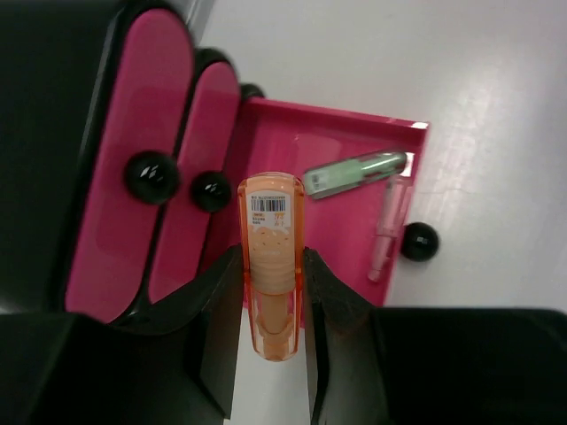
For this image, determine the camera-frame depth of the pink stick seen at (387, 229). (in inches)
The pink stick seen at (387, 229) sits about 10 in away.

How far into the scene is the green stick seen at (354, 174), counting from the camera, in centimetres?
28 cm or so.

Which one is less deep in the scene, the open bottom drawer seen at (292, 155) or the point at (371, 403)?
The closer one is the point at (371, 403).

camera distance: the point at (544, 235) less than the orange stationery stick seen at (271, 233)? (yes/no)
no

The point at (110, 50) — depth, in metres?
The depth is 0.16 m.

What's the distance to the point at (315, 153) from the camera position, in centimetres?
Approximately 30 cm.

